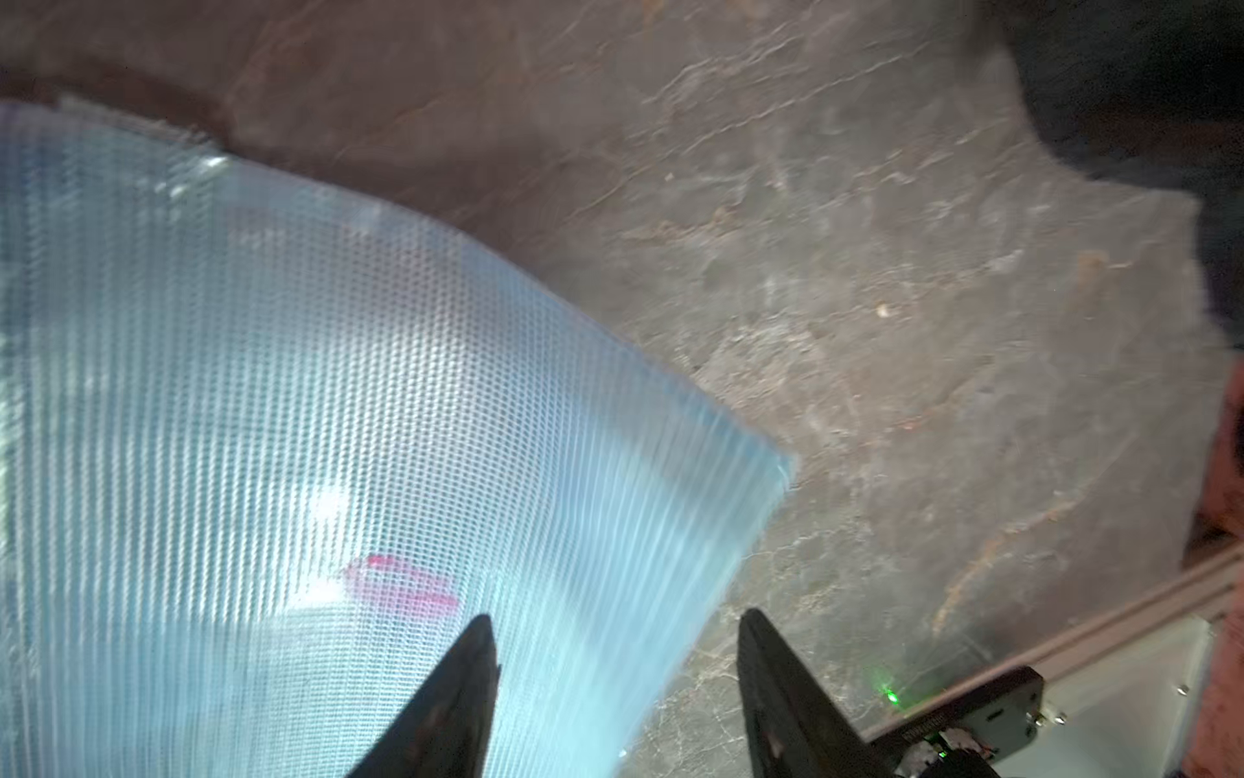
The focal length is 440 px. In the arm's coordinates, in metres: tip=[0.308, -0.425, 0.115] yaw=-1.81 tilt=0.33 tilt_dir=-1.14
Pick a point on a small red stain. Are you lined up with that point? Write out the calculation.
Small red stain: at (402, 584)
Spot straight below the gripper: (559, 450)
Gap right in the picture ≈ -0.067 m
Gap up in the picture ≈ -0.046 m
Picture right, in the arm's axes = (cos(yaw), sin(yaw)) = (cos(-1.81), sin(-1.81)) = (-0.237, -0.972)
Picture up, in the arm's axes = (-sin(yaw), cos(yaw)) = (0.972, -0.237)
Move = gap right × picture right + gap up × picture up = -0.067 × (-0.237, -0.972) + (-0.046) × (0.972, -0.237) = (-0.029, 0.076) m
Goal = tip + move = (0.308, -0.425) + (-0.029, 0.076) = (0.279, -0.349) m
Length of the move = √((-0.029)² + 0.076²) = 0.081 m
Lined up (within 0.02 m)? 0.081 ≥ 0.02, so no
